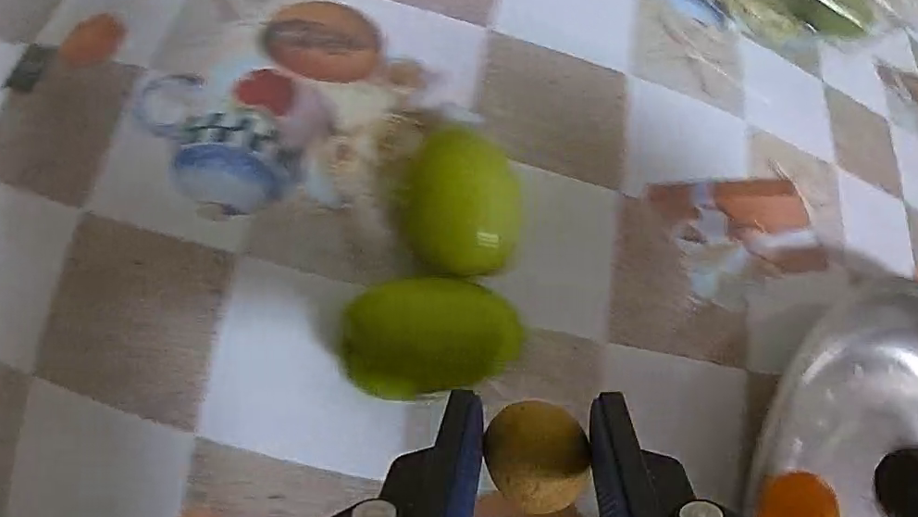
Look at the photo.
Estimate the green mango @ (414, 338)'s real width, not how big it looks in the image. 33 mm
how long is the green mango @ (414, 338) 54 mm
